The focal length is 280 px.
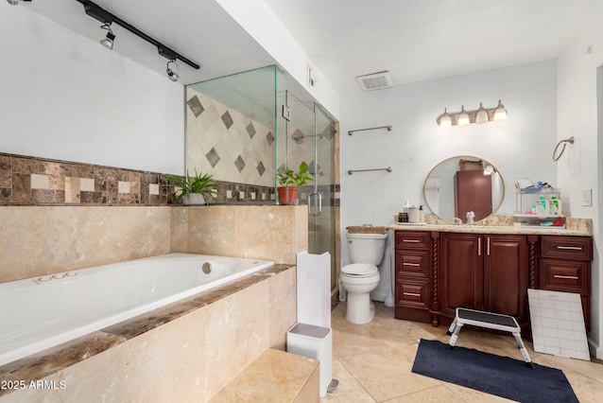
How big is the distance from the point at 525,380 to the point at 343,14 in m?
2.66

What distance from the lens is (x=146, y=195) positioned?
212 centimetres

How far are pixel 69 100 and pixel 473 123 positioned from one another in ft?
10.9

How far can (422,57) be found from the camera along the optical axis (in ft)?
8.39

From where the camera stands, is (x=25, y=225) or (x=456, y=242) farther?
(x=456, y=242)

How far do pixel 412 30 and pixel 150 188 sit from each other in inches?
93.0

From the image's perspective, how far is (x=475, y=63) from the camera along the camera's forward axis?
2.67m

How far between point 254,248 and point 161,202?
37.1 inches

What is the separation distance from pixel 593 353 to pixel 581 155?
1448 millimetres

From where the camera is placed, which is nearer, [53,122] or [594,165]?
[53,122]

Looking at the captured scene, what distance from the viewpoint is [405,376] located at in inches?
69.9

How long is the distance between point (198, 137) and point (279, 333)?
70.6 inches

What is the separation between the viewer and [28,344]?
28.4 inches

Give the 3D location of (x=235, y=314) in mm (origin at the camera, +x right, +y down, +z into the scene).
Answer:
(-289, 496, 1232)

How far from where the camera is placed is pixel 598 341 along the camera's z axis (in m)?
1.95

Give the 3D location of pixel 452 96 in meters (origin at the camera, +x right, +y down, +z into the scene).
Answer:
(1.57, -1.09, 2.92)

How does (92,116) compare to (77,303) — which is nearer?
(77,303)

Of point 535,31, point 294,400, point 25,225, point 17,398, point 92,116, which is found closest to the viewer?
point 17,398

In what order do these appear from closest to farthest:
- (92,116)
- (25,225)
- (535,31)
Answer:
(25,225) → (92,116) → (535,31)

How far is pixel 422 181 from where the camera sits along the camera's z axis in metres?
3.01

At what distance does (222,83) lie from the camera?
2.42 metres

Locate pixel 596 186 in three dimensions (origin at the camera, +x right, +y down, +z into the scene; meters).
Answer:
(2.09, -0.10, 1.99)

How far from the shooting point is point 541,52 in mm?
2477
